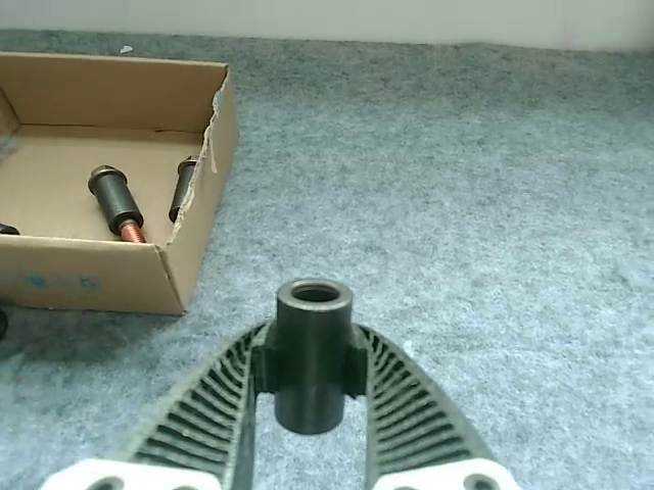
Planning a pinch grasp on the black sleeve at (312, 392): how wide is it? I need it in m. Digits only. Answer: 0.026
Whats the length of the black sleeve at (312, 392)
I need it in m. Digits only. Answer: 0.038
